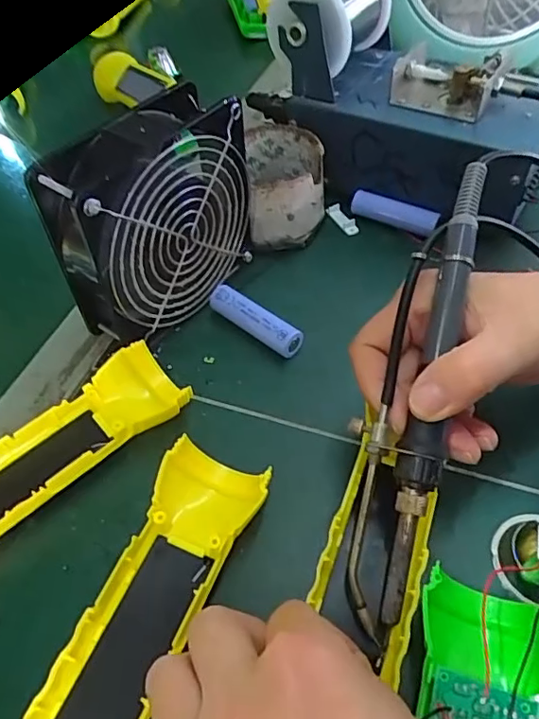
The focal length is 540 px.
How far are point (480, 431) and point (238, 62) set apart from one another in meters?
0.621

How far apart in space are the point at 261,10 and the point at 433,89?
33.5cm

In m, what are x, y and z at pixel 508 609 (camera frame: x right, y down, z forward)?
(0.101, 0.105, 0.229)

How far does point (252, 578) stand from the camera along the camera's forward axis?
25.4cm

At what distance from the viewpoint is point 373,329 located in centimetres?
25.1

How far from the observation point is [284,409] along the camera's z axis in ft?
1.015

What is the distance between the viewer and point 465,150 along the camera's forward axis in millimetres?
356

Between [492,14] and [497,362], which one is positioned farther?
[492,14]

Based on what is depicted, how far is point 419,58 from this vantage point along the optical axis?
15.60 inches

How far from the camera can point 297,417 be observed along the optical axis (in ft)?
1.004

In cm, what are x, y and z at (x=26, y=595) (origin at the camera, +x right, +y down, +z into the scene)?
(-11.2, 10.9, 25.0)

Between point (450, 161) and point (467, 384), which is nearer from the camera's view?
point (467, 384)

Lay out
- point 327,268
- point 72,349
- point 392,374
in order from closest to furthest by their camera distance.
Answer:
point 392,374 → point 72,349 → point 327,268

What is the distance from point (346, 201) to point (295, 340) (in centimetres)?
16.2

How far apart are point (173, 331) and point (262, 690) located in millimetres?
234

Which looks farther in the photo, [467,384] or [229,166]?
[229,166]

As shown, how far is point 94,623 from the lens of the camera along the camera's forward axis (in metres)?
0.226

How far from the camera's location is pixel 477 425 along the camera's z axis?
245mm

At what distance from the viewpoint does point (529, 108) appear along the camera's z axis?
0.362m

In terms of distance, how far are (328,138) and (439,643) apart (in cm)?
32.2

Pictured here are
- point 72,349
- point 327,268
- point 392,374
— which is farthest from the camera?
point 327,268

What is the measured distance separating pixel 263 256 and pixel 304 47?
0.140 meters

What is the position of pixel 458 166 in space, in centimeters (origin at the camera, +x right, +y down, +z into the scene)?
(12.5, -12.9, 36.1)
